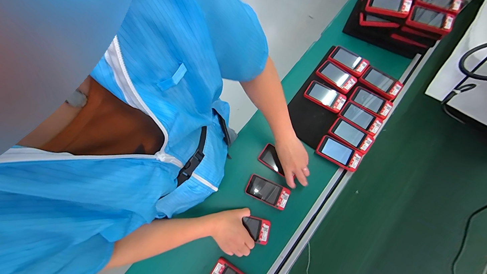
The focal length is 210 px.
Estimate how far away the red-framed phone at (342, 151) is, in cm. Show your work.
Edges: (319, 142), (359, 164)
True size across the view ≈ 13.4 cm
Apparent size = √((359 - 319)² + (164 - 142)²) = 46 px
Distance from the camera = focal length · true size / apparent size = 210 · 13.4 / 46 = 61.2 cm
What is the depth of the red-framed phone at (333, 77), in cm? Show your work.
Edges: (320, 66), (352, 87)
True size across the view ≈ 12.3 cm
Apparent size = √((352 - 320)² + (87 - 66)²) = 38 px
Distance from the camera = focal length · true size / apparent size = 210 · 12.3 / 38 = 68.0 cm
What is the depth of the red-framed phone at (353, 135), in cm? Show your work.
Edges: (332, 125), (370, 147)
True size across the view ≈ 13.3 cm
Apparent size = √((370 - 332)² + (147 - 125)²) = 44 px
Distance from the camera = focal length · true size / apparent size = 210 · 13.3 / 44 = 63.5 cm
